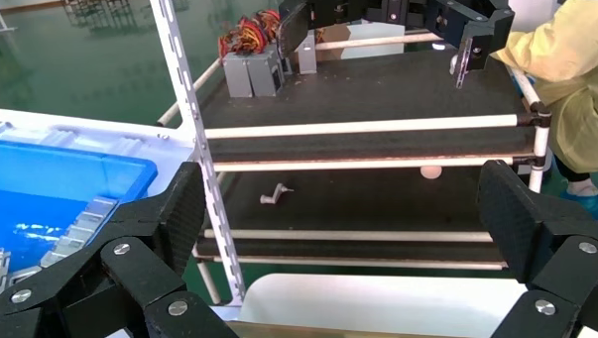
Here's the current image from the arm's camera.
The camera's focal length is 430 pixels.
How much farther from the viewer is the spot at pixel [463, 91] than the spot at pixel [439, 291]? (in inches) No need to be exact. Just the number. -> 19
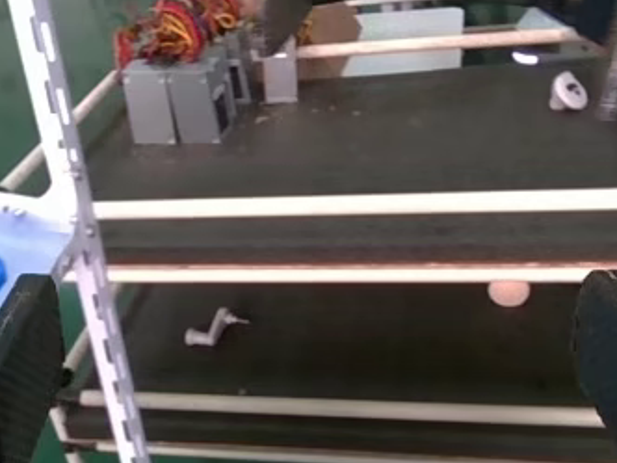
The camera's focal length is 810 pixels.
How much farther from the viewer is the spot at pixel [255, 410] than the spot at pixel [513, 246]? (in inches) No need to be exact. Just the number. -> 7
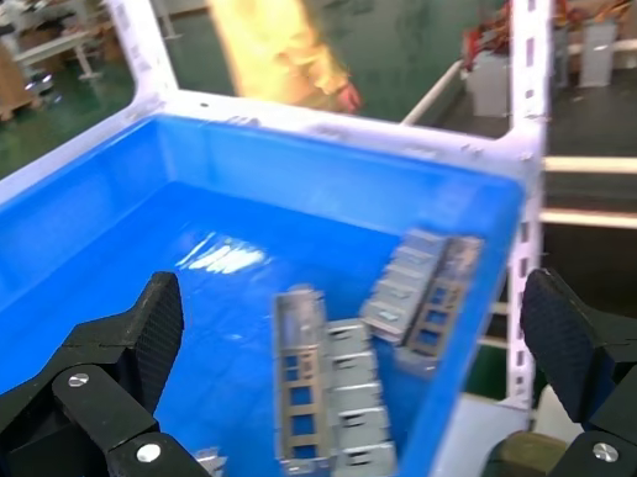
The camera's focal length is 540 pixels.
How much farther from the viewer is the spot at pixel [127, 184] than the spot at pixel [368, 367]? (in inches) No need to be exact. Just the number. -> 7
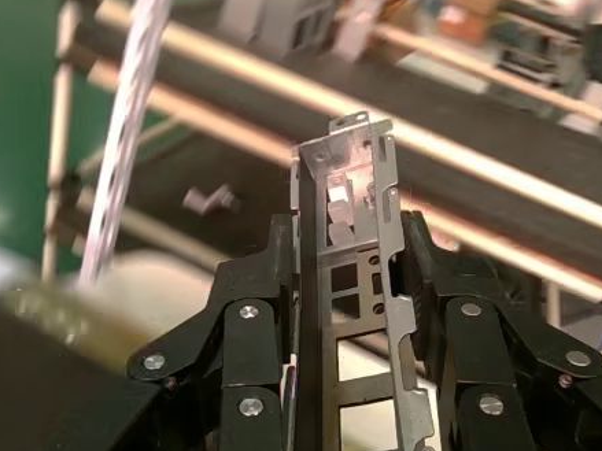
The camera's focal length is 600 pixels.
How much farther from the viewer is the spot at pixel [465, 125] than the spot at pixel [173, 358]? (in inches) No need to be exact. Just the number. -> 39
